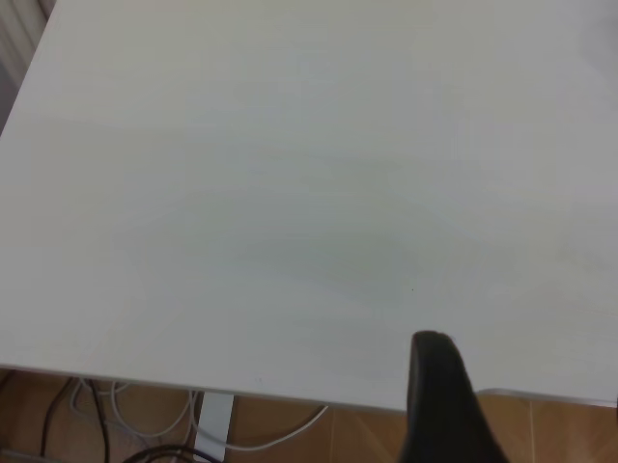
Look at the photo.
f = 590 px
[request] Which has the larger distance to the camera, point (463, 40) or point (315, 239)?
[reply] point (463, 40)
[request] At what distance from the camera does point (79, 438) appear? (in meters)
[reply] 1.408 meters
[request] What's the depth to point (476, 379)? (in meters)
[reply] 0.466 meters
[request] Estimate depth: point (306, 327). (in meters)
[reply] 0.478 meters
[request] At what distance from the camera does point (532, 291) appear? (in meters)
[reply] 0.499 meters
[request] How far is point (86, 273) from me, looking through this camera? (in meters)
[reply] 0.491 meters
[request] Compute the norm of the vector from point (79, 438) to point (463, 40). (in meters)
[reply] 1.261 meters
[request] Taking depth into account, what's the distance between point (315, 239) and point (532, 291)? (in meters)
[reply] 0.188 meters
